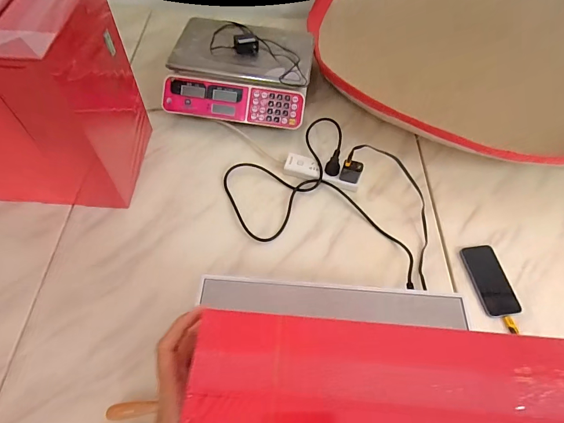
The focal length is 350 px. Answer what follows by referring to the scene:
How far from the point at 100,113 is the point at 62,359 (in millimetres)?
440

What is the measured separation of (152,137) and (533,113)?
1.210 meters

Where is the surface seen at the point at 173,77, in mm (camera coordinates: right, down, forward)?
(-264, -325, 850)

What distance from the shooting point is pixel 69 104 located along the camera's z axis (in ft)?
1.880

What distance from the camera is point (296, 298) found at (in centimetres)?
49.8

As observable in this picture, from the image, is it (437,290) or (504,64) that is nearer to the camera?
(437,290)

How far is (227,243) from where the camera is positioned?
72.7 centimetres

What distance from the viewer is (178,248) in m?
0.723

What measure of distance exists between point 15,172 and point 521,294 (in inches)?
42.83

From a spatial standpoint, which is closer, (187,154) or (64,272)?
(64,272)

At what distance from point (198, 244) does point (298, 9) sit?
848 mm

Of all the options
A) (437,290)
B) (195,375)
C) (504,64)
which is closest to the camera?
(195,375)

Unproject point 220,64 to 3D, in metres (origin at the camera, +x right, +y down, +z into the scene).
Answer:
(-0.153, -0.364, 0.870)

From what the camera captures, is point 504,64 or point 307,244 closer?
point 307,244

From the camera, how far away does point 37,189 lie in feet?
2.568

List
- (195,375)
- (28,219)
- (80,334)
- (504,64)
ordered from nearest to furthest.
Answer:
(195,375) → (80,334) → (28,219) → (504,64)

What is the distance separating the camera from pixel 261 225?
29.36 inches

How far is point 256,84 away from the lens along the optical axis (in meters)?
0.853

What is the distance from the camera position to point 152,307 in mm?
658

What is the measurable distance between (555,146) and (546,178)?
40.0 cm

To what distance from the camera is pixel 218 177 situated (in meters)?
0.815

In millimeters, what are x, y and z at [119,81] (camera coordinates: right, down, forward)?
(-325, -259, 699)

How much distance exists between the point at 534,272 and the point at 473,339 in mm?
610
